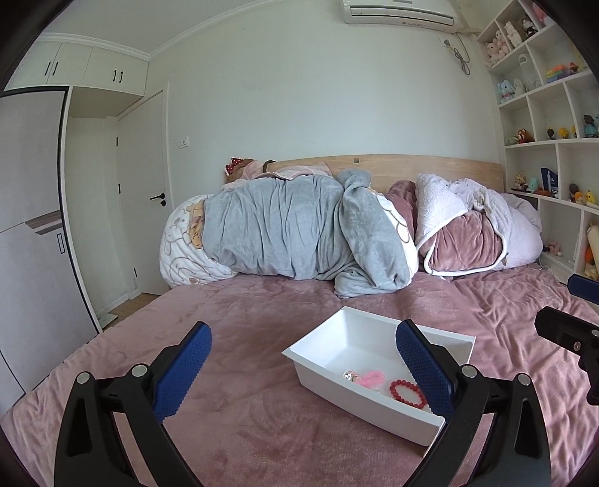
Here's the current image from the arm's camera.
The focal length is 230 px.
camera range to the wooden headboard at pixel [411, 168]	118.2cm.
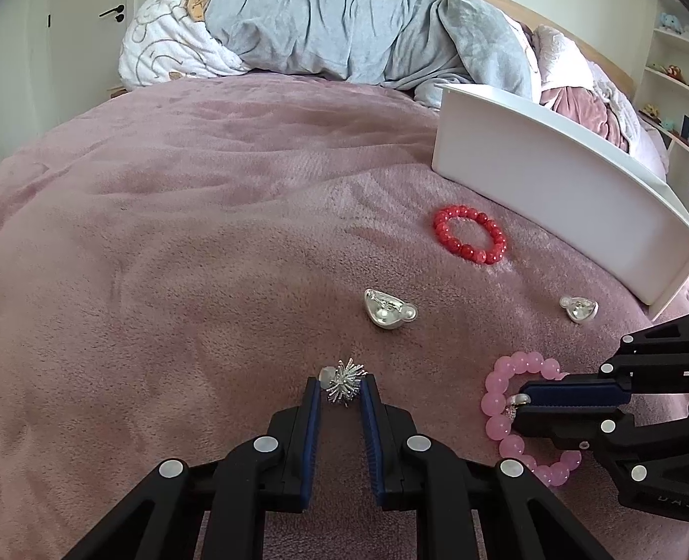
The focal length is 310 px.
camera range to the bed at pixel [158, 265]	15.6cm.
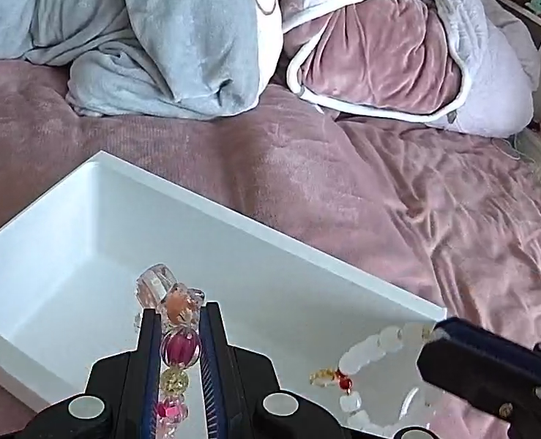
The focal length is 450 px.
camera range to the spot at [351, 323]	31.8cm.
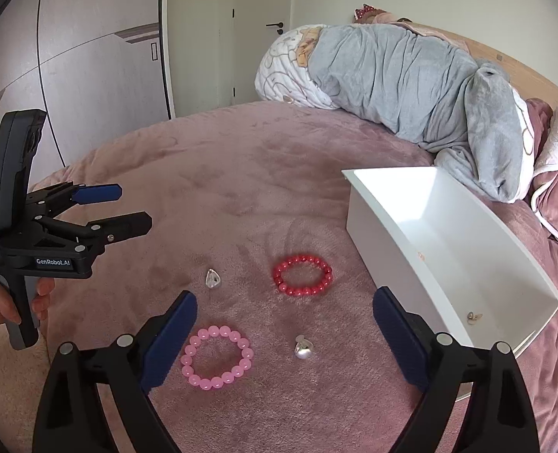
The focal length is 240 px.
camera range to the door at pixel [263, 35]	157.3cm.
